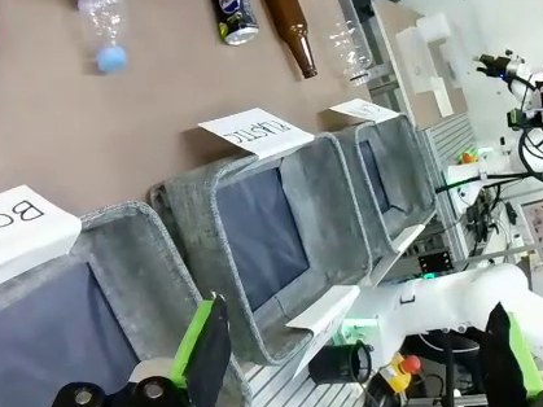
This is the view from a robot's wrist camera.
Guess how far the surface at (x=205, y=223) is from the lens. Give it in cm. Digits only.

46.4

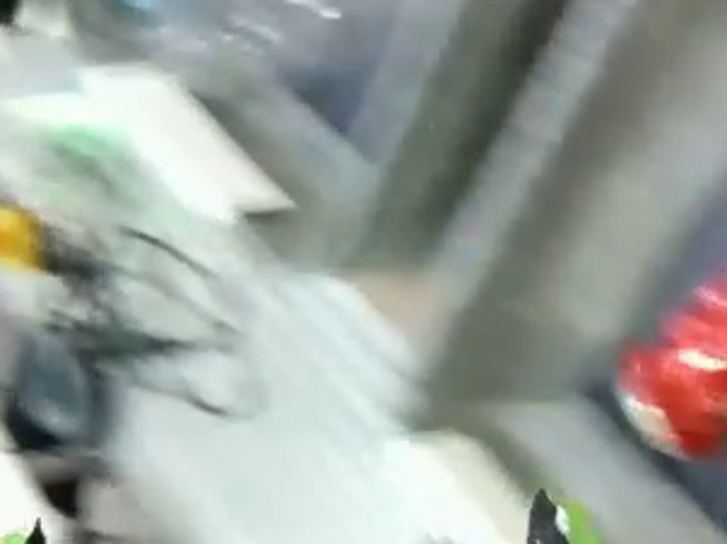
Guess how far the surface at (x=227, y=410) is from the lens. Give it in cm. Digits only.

81.4

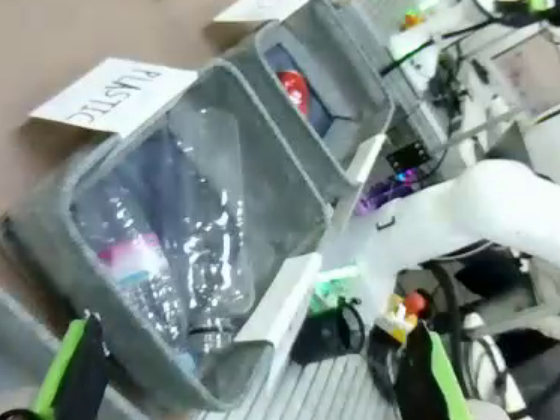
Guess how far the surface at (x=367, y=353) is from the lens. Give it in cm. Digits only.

100.4

